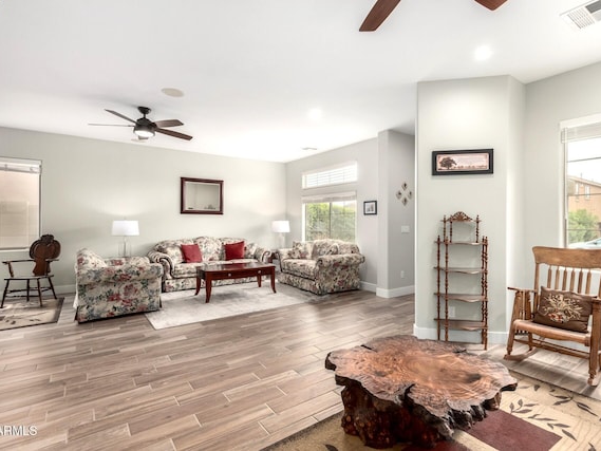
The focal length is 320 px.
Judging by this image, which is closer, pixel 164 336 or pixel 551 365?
pixel 551 365

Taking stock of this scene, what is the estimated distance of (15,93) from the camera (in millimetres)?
3765

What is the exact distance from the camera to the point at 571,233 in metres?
3.27

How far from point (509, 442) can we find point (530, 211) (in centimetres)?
255

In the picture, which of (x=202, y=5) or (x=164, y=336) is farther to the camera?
(x=164, y=336)

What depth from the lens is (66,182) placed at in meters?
5.56

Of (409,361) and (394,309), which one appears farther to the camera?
(394,309)

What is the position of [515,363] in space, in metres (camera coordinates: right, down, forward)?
(1.94, 1.25, 2.86)

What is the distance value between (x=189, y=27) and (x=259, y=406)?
2884 mm

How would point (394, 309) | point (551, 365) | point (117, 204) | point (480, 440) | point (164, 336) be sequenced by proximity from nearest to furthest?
point (480, 440) → point (551, 365) → point (164, 336) → point (394, 309) → point (117, 204)

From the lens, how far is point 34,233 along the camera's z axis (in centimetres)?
539

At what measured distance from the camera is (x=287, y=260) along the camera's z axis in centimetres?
634

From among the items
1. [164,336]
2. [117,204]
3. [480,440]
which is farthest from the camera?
[117,204]

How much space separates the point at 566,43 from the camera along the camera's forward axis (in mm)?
2696

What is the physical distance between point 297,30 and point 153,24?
1116 mm

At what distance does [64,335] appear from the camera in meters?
3.52

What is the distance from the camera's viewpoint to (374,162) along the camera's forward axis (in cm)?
573

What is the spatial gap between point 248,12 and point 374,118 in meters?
2.79

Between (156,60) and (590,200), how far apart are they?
175 inches

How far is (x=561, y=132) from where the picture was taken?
10.8ft

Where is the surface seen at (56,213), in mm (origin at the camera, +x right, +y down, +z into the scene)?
(-4226, -201, 5477)

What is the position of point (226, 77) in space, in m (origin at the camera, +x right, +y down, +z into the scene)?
(-0.79, -1.57, 3.36)

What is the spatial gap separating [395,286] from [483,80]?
333 cm
